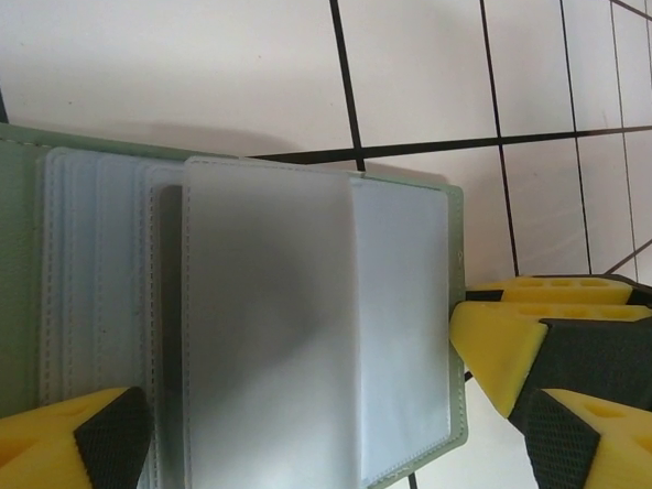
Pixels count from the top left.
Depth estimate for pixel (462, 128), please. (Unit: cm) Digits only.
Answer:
19.2
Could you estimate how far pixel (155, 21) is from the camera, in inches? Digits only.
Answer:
4.2
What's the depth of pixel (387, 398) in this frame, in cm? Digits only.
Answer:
14.4
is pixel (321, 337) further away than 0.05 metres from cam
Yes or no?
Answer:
yes
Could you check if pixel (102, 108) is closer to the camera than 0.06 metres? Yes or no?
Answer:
no
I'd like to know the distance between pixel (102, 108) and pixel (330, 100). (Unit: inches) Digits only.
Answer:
2.8
